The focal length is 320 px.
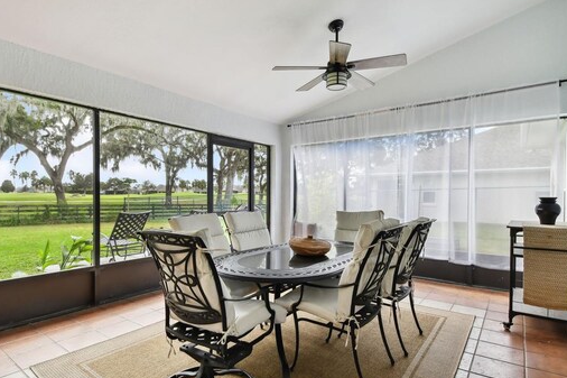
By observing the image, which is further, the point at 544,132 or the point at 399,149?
the point at 399,149

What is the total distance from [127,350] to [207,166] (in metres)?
2.70

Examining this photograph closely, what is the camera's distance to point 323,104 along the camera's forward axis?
17.7 feet

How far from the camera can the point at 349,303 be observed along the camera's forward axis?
1.86 metres

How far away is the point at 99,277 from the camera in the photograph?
10.9ft

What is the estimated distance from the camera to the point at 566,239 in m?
2.57

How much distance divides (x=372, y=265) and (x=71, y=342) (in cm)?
245

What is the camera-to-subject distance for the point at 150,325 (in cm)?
282

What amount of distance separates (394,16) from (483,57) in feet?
4.95

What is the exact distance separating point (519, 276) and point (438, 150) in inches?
71.6

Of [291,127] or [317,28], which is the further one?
[291,127]

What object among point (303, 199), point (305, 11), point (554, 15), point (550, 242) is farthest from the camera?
point (303, 199)

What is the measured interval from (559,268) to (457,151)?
1.95 m

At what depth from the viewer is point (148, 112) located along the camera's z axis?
12.1 feet

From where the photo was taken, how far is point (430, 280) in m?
4.36

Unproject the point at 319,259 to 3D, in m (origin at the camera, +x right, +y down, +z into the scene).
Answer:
(0.27, 0.54, 2.40)

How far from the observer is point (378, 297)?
7.40 ft

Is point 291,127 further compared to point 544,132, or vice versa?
point 291,127

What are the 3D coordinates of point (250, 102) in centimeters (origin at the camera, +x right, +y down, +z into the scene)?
(-49, -126, 470)

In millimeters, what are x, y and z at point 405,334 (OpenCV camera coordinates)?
(1040, 1253, 2693)

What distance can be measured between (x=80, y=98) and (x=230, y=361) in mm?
2875

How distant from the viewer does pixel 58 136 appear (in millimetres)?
3116

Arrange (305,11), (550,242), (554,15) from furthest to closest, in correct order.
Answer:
(554,15)
(305,11)
(550,242)
